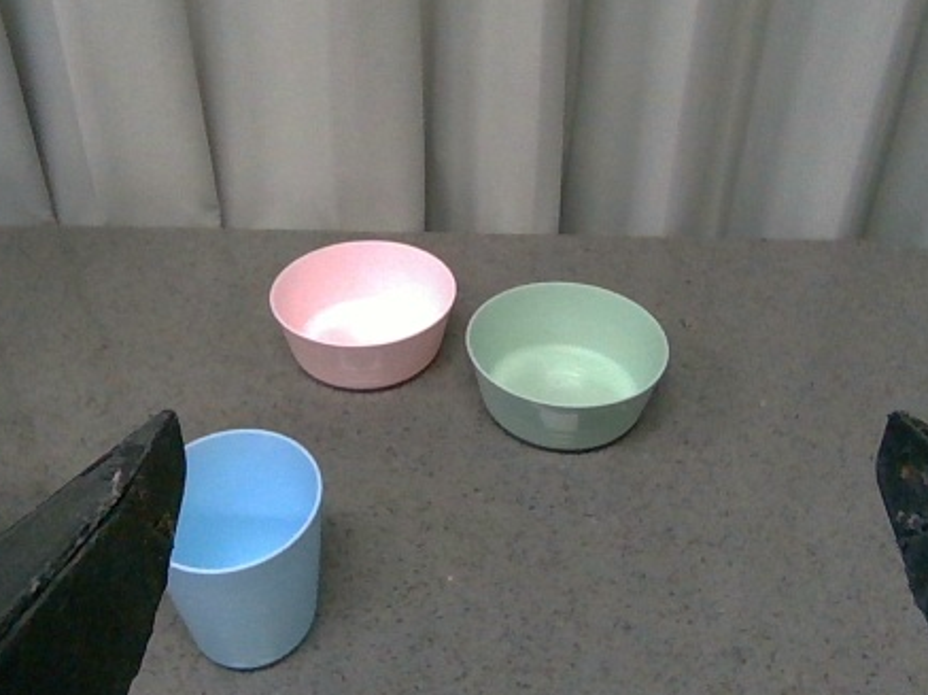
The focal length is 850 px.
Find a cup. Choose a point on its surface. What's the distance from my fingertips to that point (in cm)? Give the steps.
Where the fingertips would meet: at (511, 434), depth ≈ 10.0 cm
Cup: at (247, 532), depth ≈ 40.6 cm
Ahead = object depth - fingertip depth = 40.6 - 10.0 = 30.6 cm
Right of the fingertips ≈ -10.3 cm
Down from the fingertips ≈ 11.6 cm
Total distance = √(ahead² + right² + down²) = √(30.6² + (-10.3)² + 11.6²) = 34.3 cm
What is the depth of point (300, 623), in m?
0.370
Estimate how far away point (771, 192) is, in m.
0.714
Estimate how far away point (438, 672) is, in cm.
37.2
